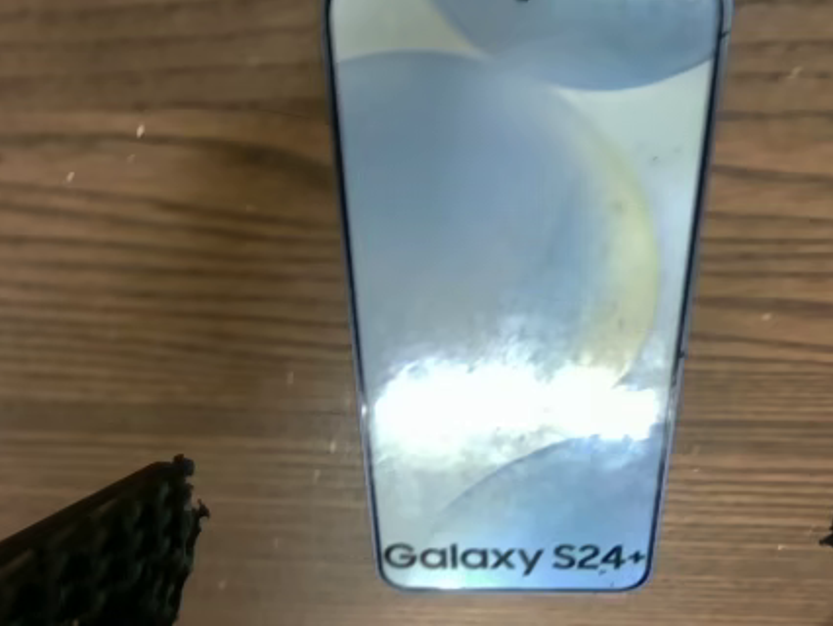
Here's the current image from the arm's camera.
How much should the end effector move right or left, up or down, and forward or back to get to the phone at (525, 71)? 6 millimetres right, 54 millimetres up, 55 millimetres forward
